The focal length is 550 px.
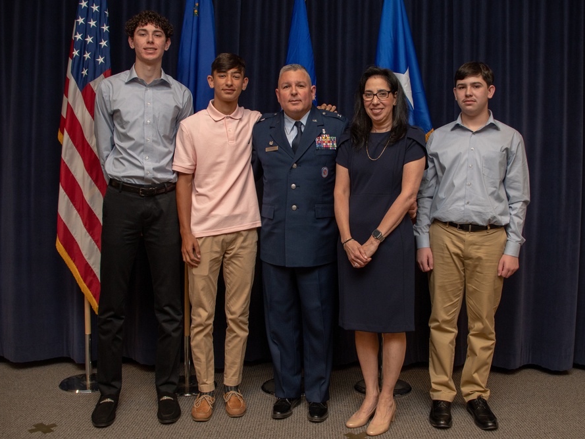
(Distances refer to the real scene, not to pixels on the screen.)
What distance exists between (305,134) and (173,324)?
46.1 inches

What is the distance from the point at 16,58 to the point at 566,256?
358 centimetres

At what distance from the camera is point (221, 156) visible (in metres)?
2.66

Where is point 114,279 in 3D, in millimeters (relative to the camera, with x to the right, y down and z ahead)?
(-881, 296, 2708)

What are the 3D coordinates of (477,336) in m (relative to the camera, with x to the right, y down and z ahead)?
(0.92, 0.58, 2.70)

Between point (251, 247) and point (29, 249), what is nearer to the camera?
point (251, 247)

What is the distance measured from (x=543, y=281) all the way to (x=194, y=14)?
2.65 meters

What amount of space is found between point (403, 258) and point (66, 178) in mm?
1895

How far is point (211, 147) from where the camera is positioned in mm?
2651

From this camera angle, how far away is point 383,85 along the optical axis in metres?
2.47

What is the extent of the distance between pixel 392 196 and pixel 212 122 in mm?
944

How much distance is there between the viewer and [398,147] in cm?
247

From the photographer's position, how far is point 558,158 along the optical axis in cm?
329

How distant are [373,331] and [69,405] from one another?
165 cm

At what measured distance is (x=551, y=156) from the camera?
3304mm

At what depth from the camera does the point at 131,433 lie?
8.39 feet

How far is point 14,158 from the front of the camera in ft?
11.1

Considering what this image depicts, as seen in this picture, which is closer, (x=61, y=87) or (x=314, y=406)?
(x=314, y=406)

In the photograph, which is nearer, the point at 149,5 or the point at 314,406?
the point at 314,406

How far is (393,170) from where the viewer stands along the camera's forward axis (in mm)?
2464

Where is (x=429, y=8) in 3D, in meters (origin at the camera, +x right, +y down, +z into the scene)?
(0.86, -1.32, 3.41)
